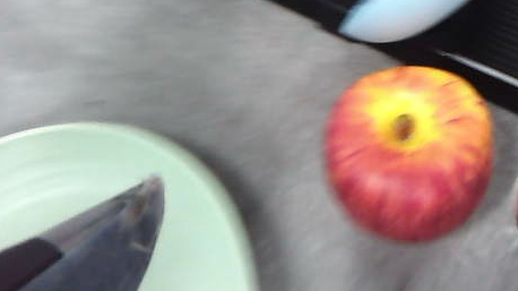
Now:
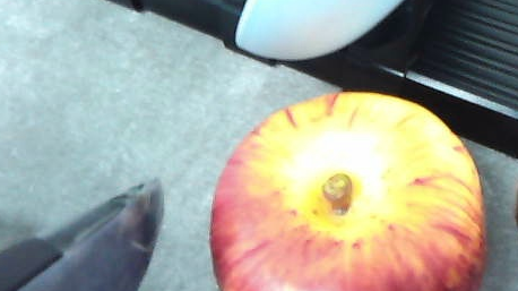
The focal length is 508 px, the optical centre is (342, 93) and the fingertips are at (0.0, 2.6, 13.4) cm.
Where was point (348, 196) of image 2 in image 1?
[408, 128]
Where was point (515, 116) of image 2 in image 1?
out of view
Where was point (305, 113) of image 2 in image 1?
[384, 78]
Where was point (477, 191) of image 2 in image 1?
[489, 130]
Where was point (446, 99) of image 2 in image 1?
[476, 72]
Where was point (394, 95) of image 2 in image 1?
[439, 68]
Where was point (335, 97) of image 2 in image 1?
[401, 69]
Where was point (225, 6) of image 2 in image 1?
out of view
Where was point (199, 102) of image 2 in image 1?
[299, 66]
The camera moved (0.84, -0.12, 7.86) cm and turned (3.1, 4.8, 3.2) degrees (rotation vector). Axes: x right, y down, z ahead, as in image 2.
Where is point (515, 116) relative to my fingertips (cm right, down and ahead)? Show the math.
In image 1: out of view, so can't triangulate
Depth by eye ~ 16.6 cm
Right of the camera = (x - centre x) * depth / focal length = (515 - 342) * 16.6 / 508 = 5.7 cm
Down from the camera = (y - centre y) * depth / focal length = (116 - 93) * 16.6 / 508 = 0.8 cm
Offset = (right, down, depth) - fingertips = (5.7, 0.8, 16.6) - (0.0, 2.6, 13.4) = (5.7, -1.8, 3.2) cm
Between the fingers? no
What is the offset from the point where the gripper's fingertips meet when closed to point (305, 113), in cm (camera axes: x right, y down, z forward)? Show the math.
In image 1: (384, 78)
Lens distortion: small
With the camera's turn undone = (384, 78) rotated by (-3.1, -4.8, -3.2) degrees = (341, 104)
Disparity in x = 341 - 305 = 36 px
Pixels from centre = 341 - 342 = -1 px
Depth = (focal length * move right - pixels from centre * move ahead) / disparity = (508 * 0.84 - (-1) * 7.86) / 36 = (426.72 - (-7.86)) / 36 = 434.58 / 36 = 12.1 cm
Right of the camera = (x - centre x) * depth / focal length = (305 - 342) * 12.1 / 508 = -0.9 cm
Down from the camera = (y - centre y) * depth / focal length = (113 - 93) * 12.1 / 508 = 0.5 cm
Offset = (right, down, depth) - fingertips = (-0.9, 0.5, 12.1) - (0.0, 2.6, 13.4) = (-0.9, -2.1, -1.3) cm
Between the fingers? no
